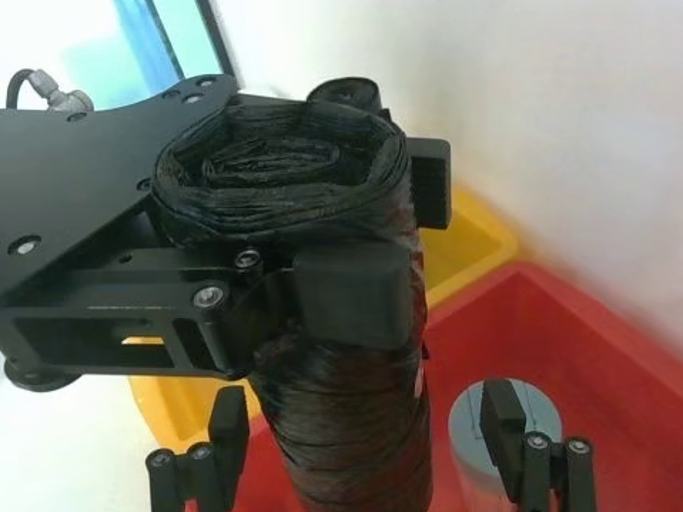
quick check: pixel (120, 193) or pixel (17, 439) closer to cam? Answer in a sentence. -> Between pixel (120, 193) and pixel (17, 439), the one closer to the camera is pixel (120, 193).
Work out how far pixel (226, 150) is from the camera's viewpoint. Tell me briefly. -> The scene depth at pixel (226, 150) is 114mm.
How far off is pixel (168, 318) from whoever took this picture? Tell me briefly. -> Pixel (168, 318) is at a depth of 93mm.
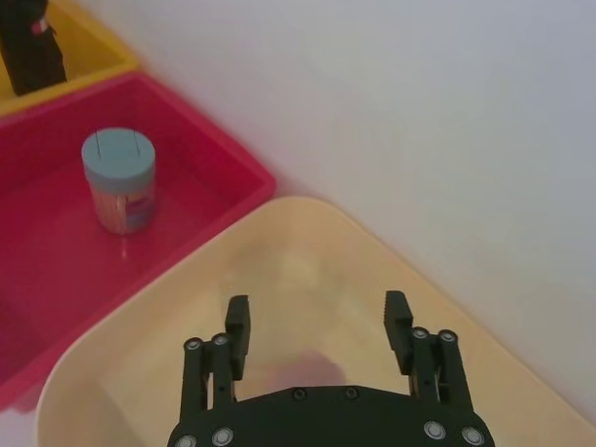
quick check: the red bin at (27, 370) or the toothpick jar at (119, 180) closer to cam? Answer in a sentence. -> Between the red bin at (27, 370) and the toothpick jar at (119, 180), the one closer to the camera is the red bin.
Work out how far pixel (15, 92) is from the camera's viewpoint. Tell me briefly. -> The scene depth at pixel (15, 92) is 368mm.
How far off is pixel (567, 112) from whoever took this picture? Tell me briefly. -> Pixel (567, 112) is at a depth of 191mm.
